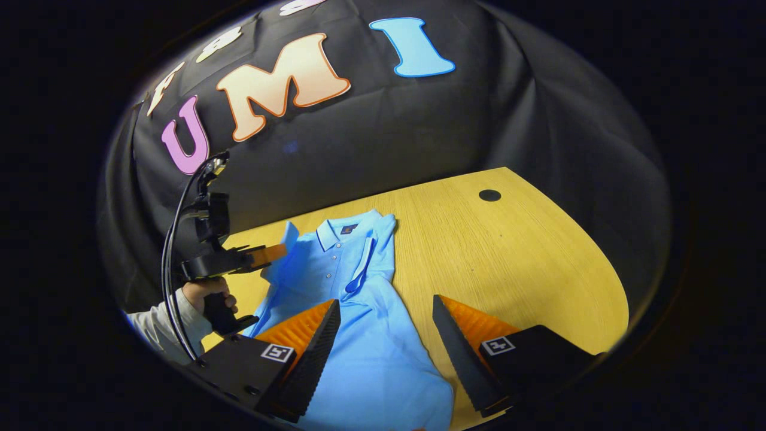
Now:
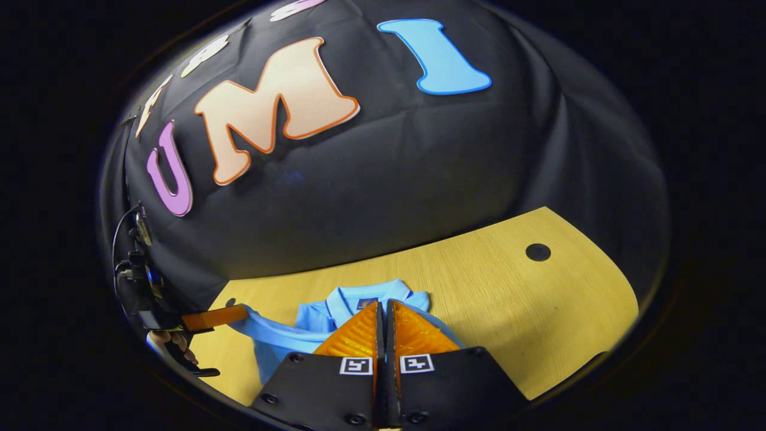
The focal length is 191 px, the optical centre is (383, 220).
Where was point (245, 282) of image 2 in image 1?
[247, 230]
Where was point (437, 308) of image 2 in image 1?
[402, 229]
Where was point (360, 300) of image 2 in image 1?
[343, 227]
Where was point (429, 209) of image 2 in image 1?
[401, 160]
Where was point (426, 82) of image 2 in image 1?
[402, 68]
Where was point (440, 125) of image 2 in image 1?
[410, 98]
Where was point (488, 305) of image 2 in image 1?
[442, 227]
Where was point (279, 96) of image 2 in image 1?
[290, 76]
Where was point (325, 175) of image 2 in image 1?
[323, 133]
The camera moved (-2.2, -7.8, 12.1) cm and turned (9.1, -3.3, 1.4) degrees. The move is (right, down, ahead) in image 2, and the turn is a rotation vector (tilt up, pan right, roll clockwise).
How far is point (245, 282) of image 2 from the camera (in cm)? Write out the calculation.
In image 1: (247, 230)
Lens distortion: too large to triangulate
Depth ~ 46.9 cm
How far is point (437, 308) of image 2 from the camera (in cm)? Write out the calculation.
In image 1: (402, 229)
Lens distortion: too large to triangulate
Depth ~ 26.6 cm
